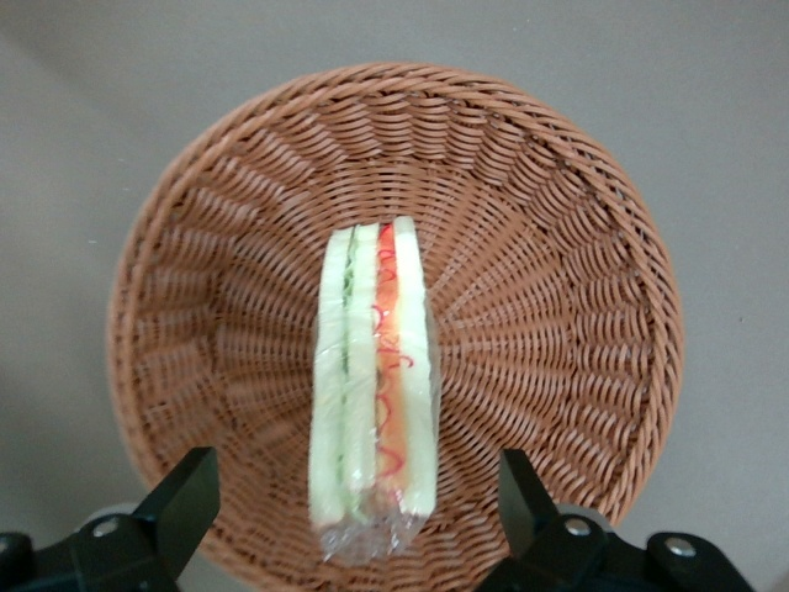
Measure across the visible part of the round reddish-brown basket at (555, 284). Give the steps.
Actual span ≈ 29.1 cm
Edge pixels: (107, 327), (682, 327)
Span in pixels = 682 - 107 = 575 px
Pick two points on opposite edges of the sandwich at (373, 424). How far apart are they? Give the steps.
Actual span ≈ 15.0 cm
Edge pixels: (370, 558), (380, 224)
Span in pixels = sqrt((380 - 370)^2 + (558 - 224)^2) = 334 px
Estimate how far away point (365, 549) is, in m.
0.175
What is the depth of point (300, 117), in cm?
23.6
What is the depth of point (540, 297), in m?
0.278
